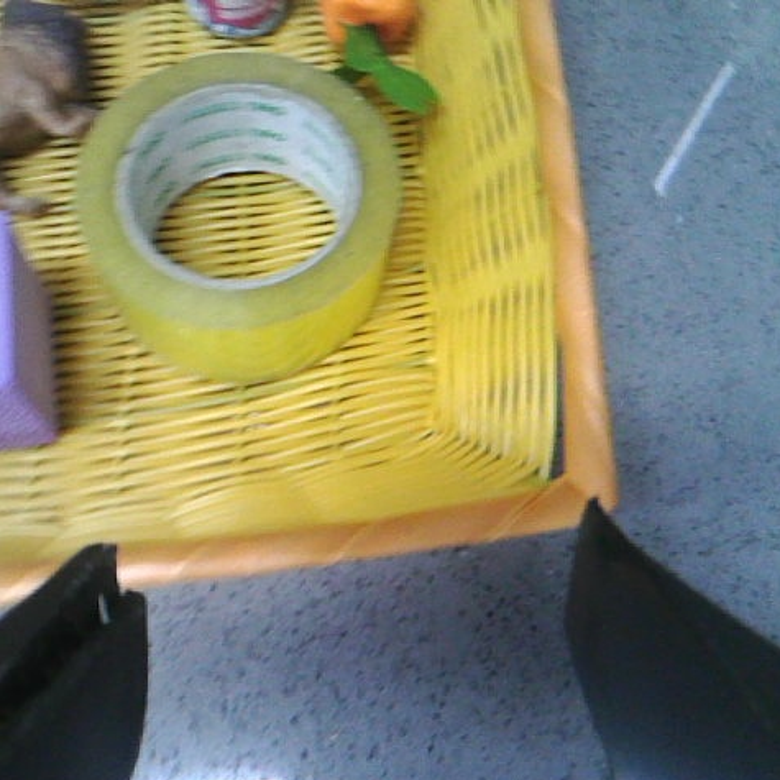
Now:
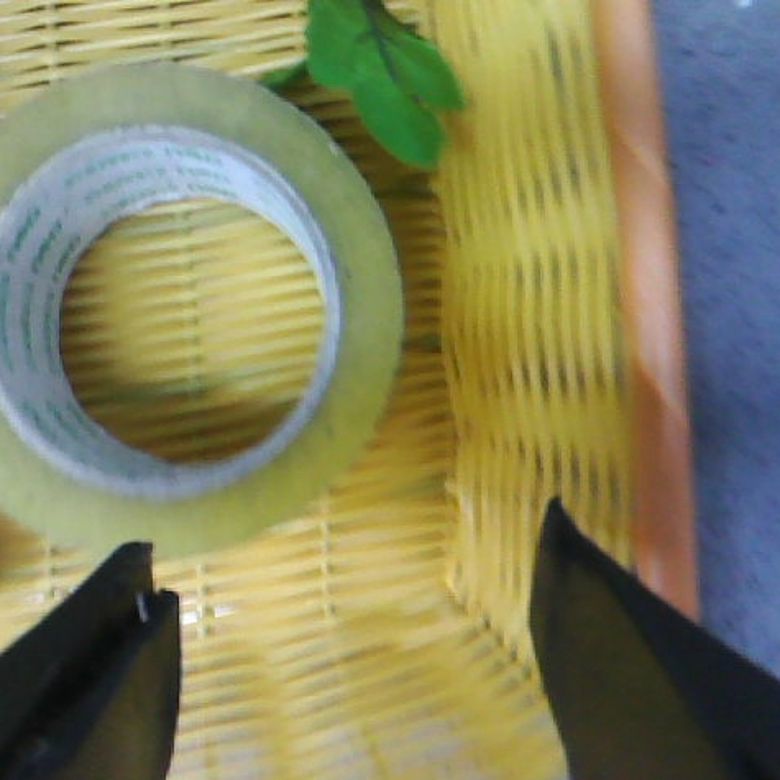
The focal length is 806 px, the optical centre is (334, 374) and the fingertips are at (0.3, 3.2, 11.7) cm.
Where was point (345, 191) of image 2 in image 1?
[365, 120]
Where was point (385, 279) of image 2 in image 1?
[388, 169]
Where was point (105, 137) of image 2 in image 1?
[214, 88]
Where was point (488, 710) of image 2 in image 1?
[465, 485]
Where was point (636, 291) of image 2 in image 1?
[551, 169]
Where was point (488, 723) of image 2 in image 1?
[465, 493]
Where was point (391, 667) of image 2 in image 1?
[385, 468]
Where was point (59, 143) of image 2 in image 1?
[184, 90]
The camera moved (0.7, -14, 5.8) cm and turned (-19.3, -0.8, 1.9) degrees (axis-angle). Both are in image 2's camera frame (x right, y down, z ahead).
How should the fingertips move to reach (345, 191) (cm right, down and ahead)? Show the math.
In image 1: (365, 120)
Lens distortion: small
Without the rotation = (365, 120) rotated by (19.3, 0.8, -1.9) degrees = (368, -230)
Disparity in y = -230 - 191 = -421 px
Pixels from centre = -230 - 374 = -604 px
Depth = (focal length * move down - pixels from centre * move ahead) / disparity = (806 * (-14) - (-604) * 5.8) / (-421) = (-11284 - (-3503.2)) / (-421) = -7780.8 / (-421) = 18.5 cm
Right of the camera = (x - centre x) * depth / focal length = (345 - 334) * 18.5 / 806 = 0.3 cm
Down from the camera = (y - centre y) * depth / focal length = (191 - 374) * 18.5 / 806 = -4.2 cm
From the fingertips = (right, down, depth) - fingertips = (0.3, -4.2, 18.5) - (0.3, 3.2, 11.7) = (0.0, -7.4, 6.8) cm
Between the fingers? no
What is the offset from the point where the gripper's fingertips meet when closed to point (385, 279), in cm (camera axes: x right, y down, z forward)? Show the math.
In image 1: (388, 169)
Lens distortion: small
Without the rotation = (388, 169) rotated by (19.3, 0.8, -1.9) degrees = (396, -164)
Disparity in y = -164 - 279 = -443 px
Pixels from centre = -164 - 374 = -538 px
Depth = (focal length * move down - pixels from centre * move ahead) / disparity = (806 * (-14) - (-538) * 5.8) / (-443) = (-11284 - (-3120.4)) / (-443) = -8163.6 / (-443) = 18.4 cm
Right of the camera = (x - centre x) * depth / focal length = (385 - 334) * 18.4 / 806 = 1.2 cm
Down from the camera = (y - centre y) * depth / focal length = (279 - 374) * 18.4 / 806 = -2.2 cm
From the fingertips = (right, down, depth) - fingertips = (1.2, -2.2, 18.4) - (0.3, 3.2, 11.7) = (0.9, -5.4, 6.7) cm
Between the fingers? no
